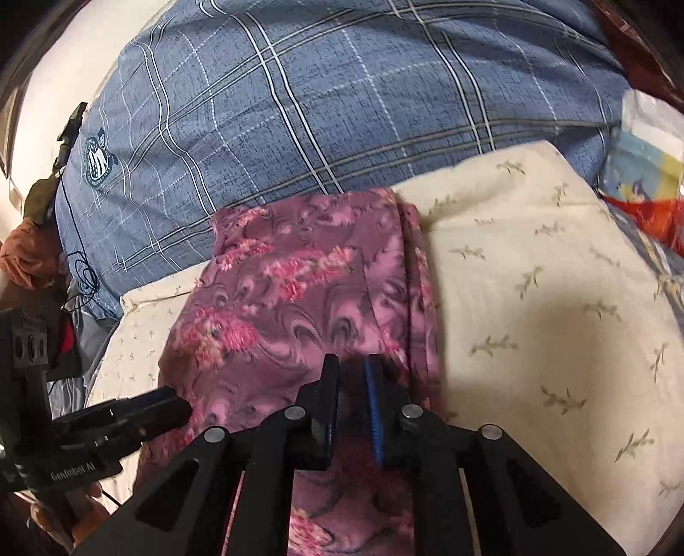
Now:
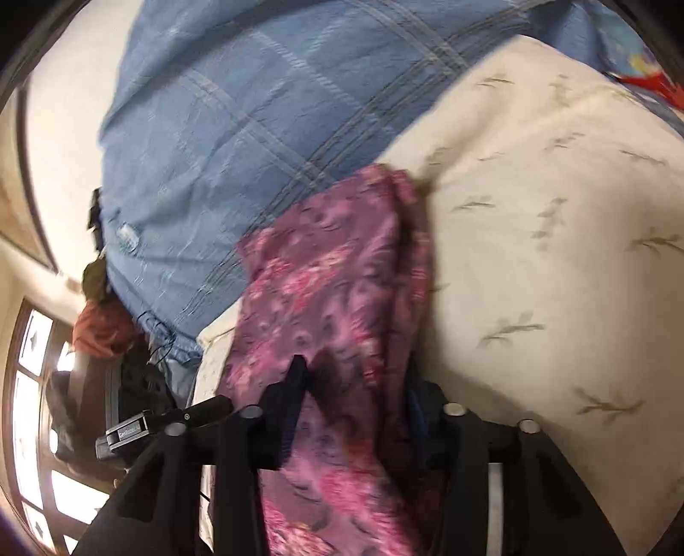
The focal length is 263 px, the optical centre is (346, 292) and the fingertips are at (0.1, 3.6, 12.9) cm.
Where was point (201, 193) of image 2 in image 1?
[203, 149]
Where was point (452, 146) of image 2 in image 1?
[458, 201]
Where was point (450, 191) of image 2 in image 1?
[449, 235]
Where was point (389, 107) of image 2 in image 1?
[421, 151]
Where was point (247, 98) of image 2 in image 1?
[302, 82]
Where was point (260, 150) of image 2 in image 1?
[288, 133]
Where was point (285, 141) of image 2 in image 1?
[317, 136]
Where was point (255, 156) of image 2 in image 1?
[280, 136]
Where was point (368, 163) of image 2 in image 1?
[380, 187]
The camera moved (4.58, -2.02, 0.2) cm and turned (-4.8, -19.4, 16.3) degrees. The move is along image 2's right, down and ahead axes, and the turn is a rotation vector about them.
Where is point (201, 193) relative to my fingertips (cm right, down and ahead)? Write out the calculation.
Match in image 1: (203, 149)
Lens distortion: too large to triangulate
Depth by eye ≈ 22.5 cm
Right of the camera ≈ -14.7 cm
Down from the camera ≈ -10.1 cm
From the fingertips = (right, down, depth) - fingertips = (-14.7, -10.1, 22.5) - (0.1, 3.6, 12.9) = (-14.8, -13.7, 9.6) cm
Is that point where the fingertips would close? no
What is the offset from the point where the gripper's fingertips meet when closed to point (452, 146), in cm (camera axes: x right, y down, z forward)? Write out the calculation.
Match in image 1: (458, 201)
Lens distortion: large, but it has little effect on this depth
Corrected for the turn = (458, 201) rotated by (4.8, 19.4, -16.3) degrees = (547, 101)
Disparity in x = 547 - 452 = 95 px
Pixels from centre = 547 - 346 = 201 px
Depth = (focal length * move right - pixels from centre * move ahead) / disparity = (263 * 4.58 - 201 * 0.2) / 95 = (1204.54 - 40.2) / 95 = 1164.34 / 95 = 12.3 cm
Right of the camera ≈ 6.0 cm
Down from the camera ≈ -8.3 cm
From the fingertips = (right, down, depth) - fingertips = (6.0, -8.3, 12.3) - (0.1, 3.6, 12.9) = (5.9, -11.9, -0.6) cm
Is that point where the fingertips would close? no
